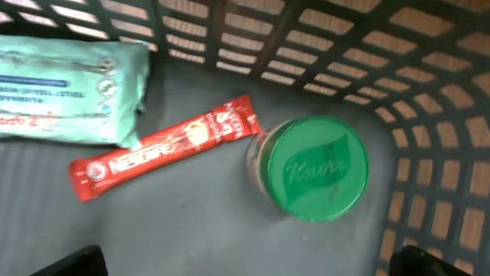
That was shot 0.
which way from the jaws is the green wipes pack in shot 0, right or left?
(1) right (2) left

2

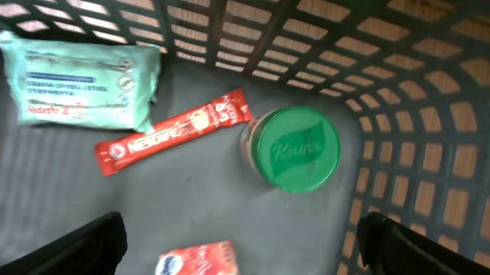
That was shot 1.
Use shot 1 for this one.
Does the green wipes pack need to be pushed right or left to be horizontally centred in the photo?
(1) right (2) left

1

